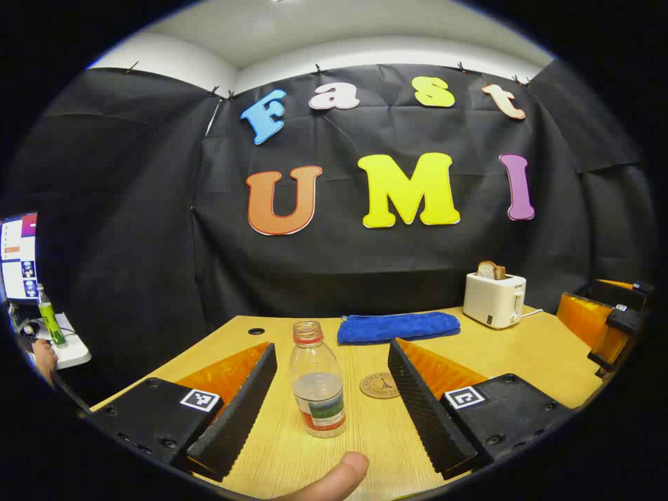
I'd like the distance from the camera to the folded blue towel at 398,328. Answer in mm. 551 mm
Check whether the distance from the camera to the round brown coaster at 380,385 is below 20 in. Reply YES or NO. YES
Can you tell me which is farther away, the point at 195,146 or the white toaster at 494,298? the point at 195,146
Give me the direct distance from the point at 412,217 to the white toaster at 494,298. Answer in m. 0.400 m
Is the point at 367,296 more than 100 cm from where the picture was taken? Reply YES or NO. NO
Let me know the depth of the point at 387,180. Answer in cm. 72.7 cm
